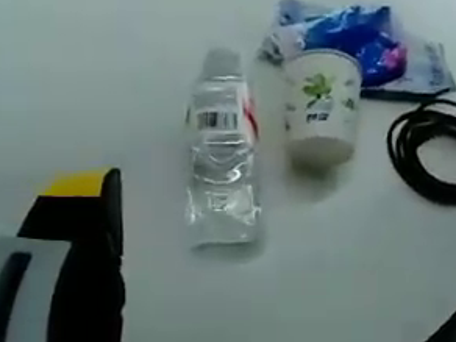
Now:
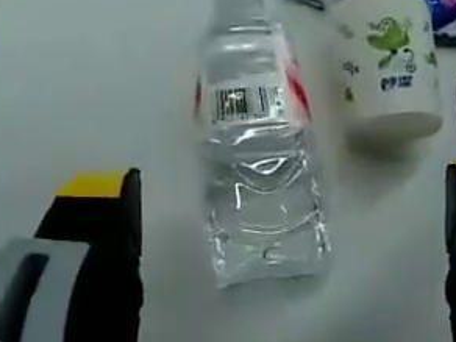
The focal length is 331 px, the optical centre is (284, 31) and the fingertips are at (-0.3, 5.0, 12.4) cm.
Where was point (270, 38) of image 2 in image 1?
[237, 83]
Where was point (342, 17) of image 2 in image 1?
[290, 73]
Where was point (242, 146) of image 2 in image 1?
[210, 146]
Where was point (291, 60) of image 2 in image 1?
[248, 99]
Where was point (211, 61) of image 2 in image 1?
[197, 96]
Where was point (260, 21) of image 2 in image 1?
[234, 73]
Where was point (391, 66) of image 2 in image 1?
[315, 106]
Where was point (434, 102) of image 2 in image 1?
[345, 133]
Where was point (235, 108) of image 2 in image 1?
[208, 123]
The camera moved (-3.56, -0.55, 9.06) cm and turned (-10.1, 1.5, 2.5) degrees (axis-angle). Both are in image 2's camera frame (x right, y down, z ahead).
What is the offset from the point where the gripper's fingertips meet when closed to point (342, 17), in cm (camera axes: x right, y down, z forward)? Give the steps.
In image 1: (290, 73)
Lens distortion: small
Corrected for the turn = (290, 73) rotated by (10.1, -1.5, -2.5) degrees = (282, 14)
Parallax in x = 282 − 342 = -60 px
Pixels from centre = 282 − 284 = -2 px
Depth = (focal length × move right − pixels from centre × move ahead) ÷ parallax = (331 × (-3.56) − (-2) × 9.06) ÷ (-60) = (-1178.36 − (-18.12)) ÷ (-60) = -1160.24 ÷ (-60) = 19.3 cm
Right of the camera = (x − centre x) × depth ÷ focal length = (342 − 284) × 19.3 ÷ 331 = 3.4 cm
Down from the camera = (y − centre y) × depth ÷ focal length = (17 − 31) × 19.3 ÷ 331 = -0.8 cm
Offset = (right, down, depth) − fingertips = (3.4, -0.8, 19.3) − (-0.3, 5.0, 12.4) = (3.7, -5.8, 6.9) cm
Would the fingertips close on that exact spot? no
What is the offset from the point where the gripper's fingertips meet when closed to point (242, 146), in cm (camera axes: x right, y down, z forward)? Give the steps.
In image 1: (210, 146)
Lens distortion: too large to triangulate
Depth by eye ≈ 13.0 cm
Right of the camera ≈ -1.7 cm
Down from the camera ≈ 4.7 cm
Offset = (right, down, depth) − fingertips = (-1.7, 4.7, 13.0) − (-0.3, 5.0, 12.4) = (-1.4, -0.3, 0.6) cm
Would the fingertips close on that exact spot? maybe
